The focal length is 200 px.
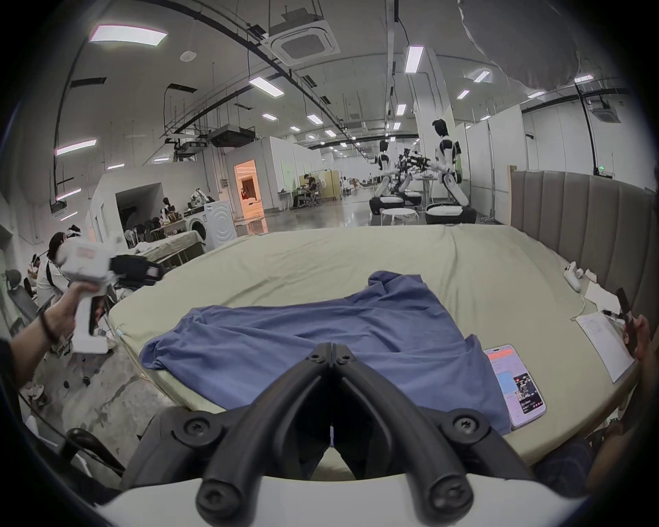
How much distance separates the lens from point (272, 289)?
0.551 m

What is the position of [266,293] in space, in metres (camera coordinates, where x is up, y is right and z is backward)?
(-0.084, -0.179, -0.534)

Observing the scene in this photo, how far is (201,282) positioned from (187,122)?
642.4 cm

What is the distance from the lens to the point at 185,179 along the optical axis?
5801 millimetres

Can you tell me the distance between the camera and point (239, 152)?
6.769 m

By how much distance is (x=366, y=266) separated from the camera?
2.033 ft

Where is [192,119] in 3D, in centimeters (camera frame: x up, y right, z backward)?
(419.5, -399.3, -369.5)

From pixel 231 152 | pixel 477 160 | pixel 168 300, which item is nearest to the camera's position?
pixel 168 300

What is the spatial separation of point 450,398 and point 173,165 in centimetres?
880.3

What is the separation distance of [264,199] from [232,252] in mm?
7242

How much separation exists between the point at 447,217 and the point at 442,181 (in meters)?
0.522

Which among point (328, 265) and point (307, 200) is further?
point (307, 200)

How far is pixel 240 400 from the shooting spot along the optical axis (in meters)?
0.217

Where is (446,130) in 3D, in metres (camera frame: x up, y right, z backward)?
(1.762, 1.538, -1.879)

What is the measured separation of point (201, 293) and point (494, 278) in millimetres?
924

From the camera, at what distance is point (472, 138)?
260.3cm

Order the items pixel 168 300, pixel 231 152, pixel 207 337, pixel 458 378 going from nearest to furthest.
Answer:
pixel 458 378 → pixel 207 337 → pixel 168 300 → pixel 231 152

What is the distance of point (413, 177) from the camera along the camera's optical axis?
166.91 inches

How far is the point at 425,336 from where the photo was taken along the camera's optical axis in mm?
287

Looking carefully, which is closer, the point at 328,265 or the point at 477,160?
the point at 328,265

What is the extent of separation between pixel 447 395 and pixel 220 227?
125.53 inches

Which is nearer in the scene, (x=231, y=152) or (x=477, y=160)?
(x=477, y=160)

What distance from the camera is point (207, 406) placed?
0.209 m
